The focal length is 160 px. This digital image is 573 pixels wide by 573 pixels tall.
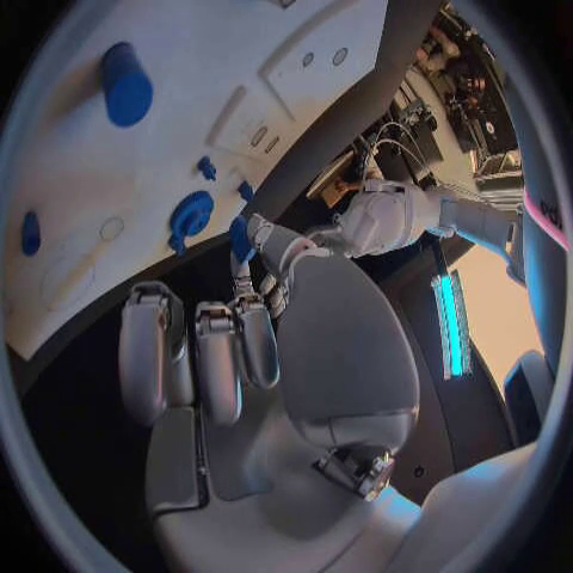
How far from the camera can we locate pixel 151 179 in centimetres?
9.5

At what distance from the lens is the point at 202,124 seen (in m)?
0.095

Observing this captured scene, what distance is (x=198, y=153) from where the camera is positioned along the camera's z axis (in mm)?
118

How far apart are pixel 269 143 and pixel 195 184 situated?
104mm

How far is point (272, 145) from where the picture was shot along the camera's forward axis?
0.619ft

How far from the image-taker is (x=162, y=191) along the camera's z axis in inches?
4.63

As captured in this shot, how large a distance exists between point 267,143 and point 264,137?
0.019m

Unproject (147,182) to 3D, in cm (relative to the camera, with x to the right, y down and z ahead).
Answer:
(-11.0, -6.8, 9.4)

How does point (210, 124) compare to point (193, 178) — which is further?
point (193, 178)

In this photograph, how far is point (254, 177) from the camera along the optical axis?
0.244 meters

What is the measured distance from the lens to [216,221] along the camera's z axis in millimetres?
271

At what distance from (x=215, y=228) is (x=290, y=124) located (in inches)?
8.06

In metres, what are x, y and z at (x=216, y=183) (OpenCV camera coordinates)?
(-0.083, -0.106, 0.180)

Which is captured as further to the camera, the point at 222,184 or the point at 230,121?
the point at 222,184

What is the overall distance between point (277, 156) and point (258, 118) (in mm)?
116

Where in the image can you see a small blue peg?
(240, 236)

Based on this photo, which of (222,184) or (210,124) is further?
(222,184)

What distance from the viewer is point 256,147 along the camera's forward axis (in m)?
0.166
